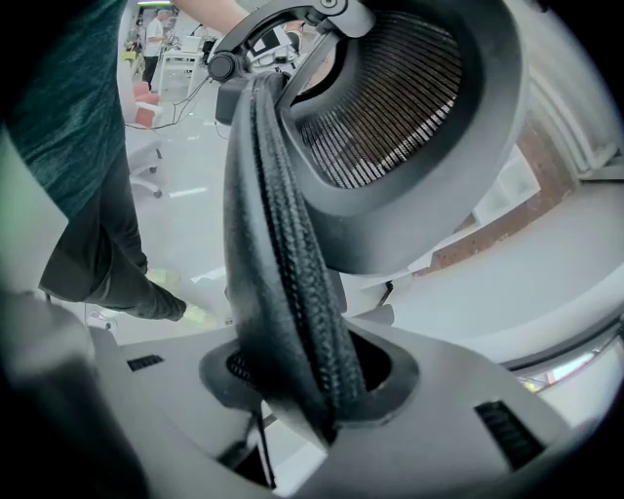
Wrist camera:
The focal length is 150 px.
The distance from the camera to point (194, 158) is 107 cm.
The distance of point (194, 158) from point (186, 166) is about 13 cm.
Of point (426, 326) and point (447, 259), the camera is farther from point (447, 259).
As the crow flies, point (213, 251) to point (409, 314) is 165 cm.
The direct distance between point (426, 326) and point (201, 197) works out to 197 cm.
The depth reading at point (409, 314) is 106 cm.
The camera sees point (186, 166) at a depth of 100 cm.
